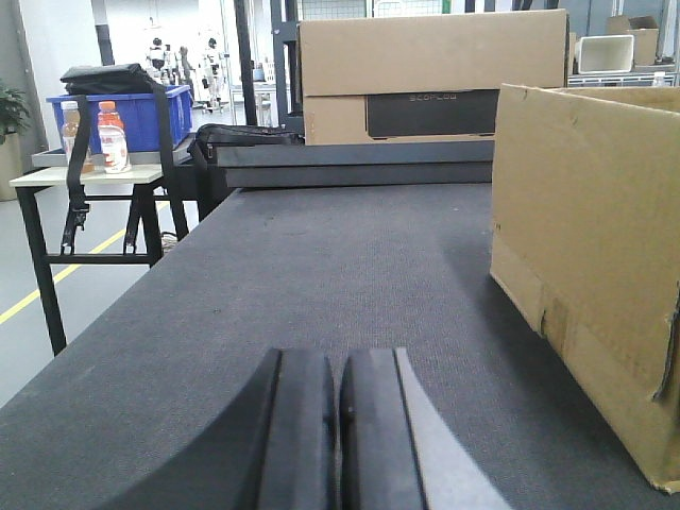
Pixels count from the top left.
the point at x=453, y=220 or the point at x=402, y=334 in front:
point at x=402, y=334
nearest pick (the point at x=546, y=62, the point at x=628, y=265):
point at x=628, y=265
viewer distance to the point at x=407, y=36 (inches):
36.9
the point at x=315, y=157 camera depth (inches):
38.9
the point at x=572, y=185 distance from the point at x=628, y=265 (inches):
3.2
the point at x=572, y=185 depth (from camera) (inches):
14.3
